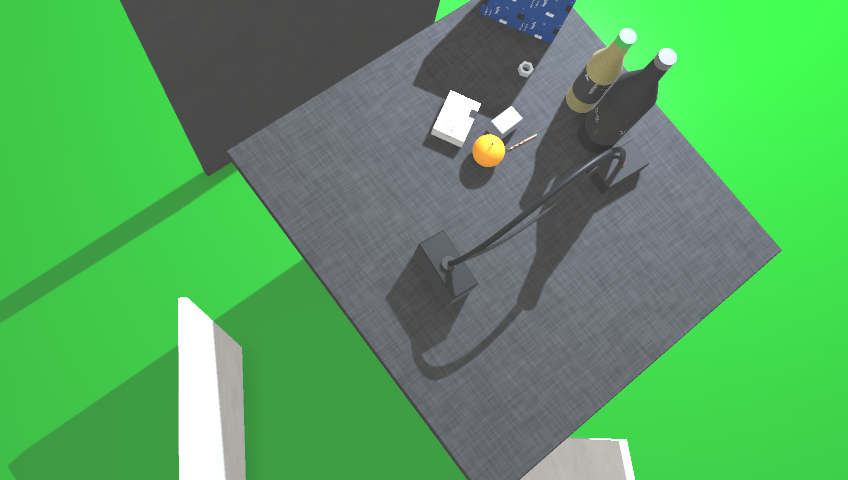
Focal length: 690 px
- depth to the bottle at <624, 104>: 1.16 meters.
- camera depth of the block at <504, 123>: 1.29 meters.
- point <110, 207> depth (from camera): 1.81 meters.
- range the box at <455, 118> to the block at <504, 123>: 0.09 meters.
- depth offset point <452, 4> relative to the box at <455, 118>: 0.82 meters.
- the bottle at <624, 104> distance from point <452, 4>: 1.10 meters.
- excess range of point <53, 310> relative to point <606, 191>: 0.41 meters.
